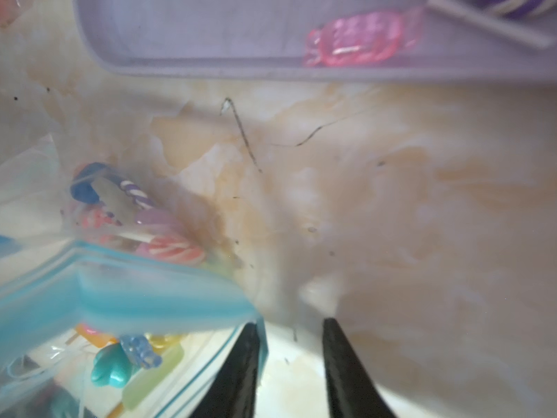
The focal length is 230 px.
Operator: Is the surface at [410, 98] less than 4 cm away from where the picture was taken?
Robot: Nope
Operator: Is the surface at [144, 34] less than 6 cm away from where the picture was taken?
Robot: Nope
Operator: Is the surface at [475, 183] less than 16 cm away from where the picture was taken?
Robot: Yep
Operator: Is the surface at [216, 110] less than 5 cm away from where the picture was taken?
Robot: Nope
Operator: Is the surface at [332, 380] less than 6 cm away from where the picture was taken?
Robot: Nope
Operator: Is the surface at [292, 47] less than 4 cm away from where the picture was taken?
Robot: Nope
